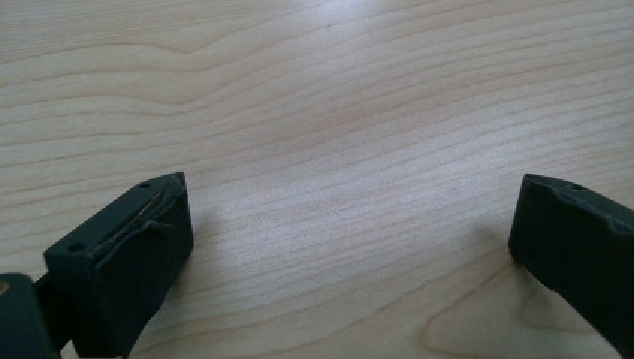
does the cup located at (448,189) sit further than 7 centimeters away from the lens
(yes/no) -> I can't spot any cup.
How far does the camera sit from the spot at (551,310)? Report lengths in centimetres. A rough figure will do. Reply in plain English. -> Around 9 centimeters.
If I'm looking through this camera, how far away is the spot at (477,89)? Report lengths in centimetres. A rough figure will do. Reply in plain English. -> I'd estimate 12 centimeters.
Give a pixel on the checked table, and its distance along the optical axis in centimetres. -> I don't see the checked table anywhere in the frame.
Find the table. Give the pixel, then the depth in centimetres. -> (329,112), 12 centimeters
